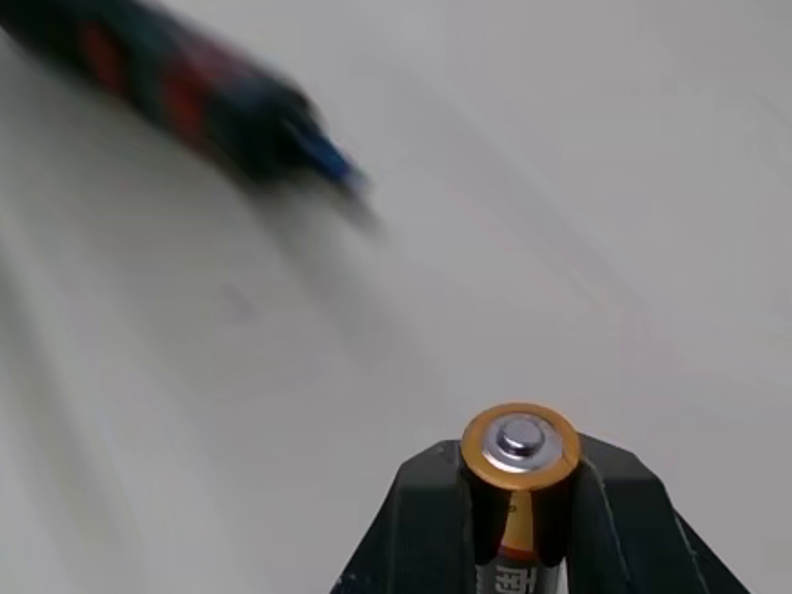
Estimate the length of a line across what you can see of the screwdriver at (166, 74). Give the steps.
Real size ≈ 3.4 cm
Edges: (141, 116), (194, 29)
Size in the image = √((194 − 141)² + (116 − 29)²) = 102 px
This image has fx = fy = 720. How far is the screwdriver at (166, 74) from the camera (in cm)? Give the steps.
Depth = focal length × real size / size in the image = 720 × 3.4 / 102 = 24.0 cm
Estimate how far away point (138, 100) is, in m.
0.242
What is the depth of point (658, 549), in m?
0.071
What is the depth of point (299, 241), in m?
0.235
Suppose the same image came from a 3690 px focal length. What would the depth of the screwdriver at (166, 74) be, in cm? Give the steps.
Depth = focal length × real size / size in the image = 3690 × 3.4 / 102 = 123.0 cm
